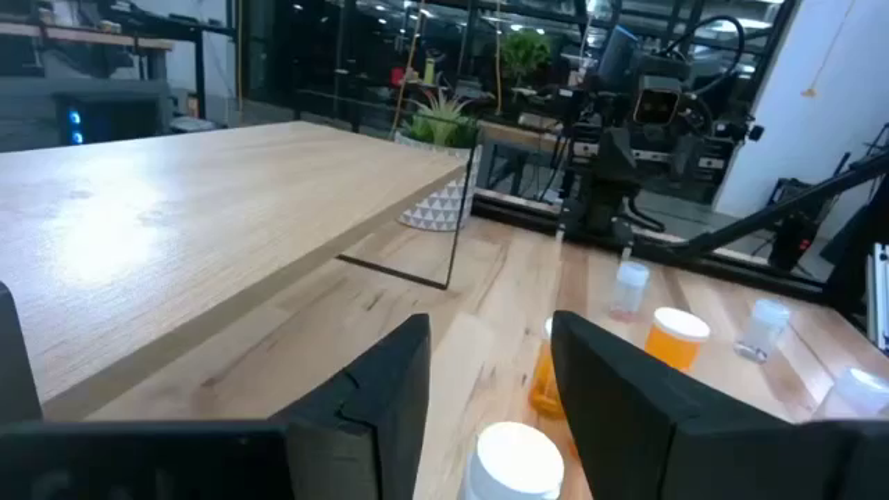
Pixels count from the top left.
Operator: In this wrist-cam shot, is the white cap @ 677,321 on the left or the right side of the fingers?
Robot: right
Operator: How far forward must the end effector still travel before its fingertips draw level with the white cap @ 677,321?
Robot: 24.6 centimeters
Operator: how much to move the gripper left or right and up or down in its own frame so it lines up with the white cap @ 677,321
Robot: 18.5 centimeters to the right, then 12.9 centimeters down
